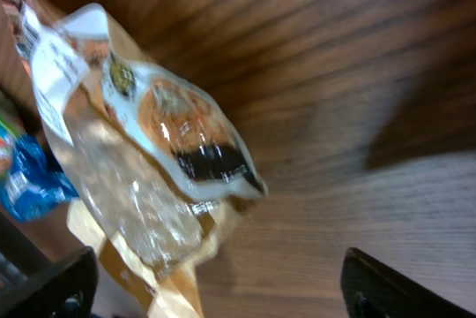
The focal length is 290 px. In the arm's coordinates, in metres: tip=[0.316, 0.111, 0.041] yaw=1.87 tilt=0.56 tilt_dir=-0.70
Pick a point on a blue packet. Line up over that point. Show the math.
Blue packet: at (35, 188)
Going straight down, the gripper lands at: (271, 169)
Gap right in the image ≈ -0.165 m
Gap up in the image ≈ -0.069 m
Image right, in the arm's axes = (cos(yaw), sin(yaw)) = (cos(1.87), sin(1.87)) = (-0.295, 0.956)
Image up, in the arm's axes = (-sin(yaw), cos(yaw)) = (-0.956, -0.295)
Move = gap right * image right + gap up * image up = -0.165 * (-0.295, 0.956) + (-0.069) * (-0.956, -0.295) = (0.115, -0.137) m
Goal = tip + move = (0.316, 0.111) + (0.115, -0.137) = (0.431, -0.026) m
Length of the move = sqrt(0.115^2 + (-0.137)^2) = 0.179 m
Lined up before the move (within 0.02 m)? 0.179 >= 0.02, so no
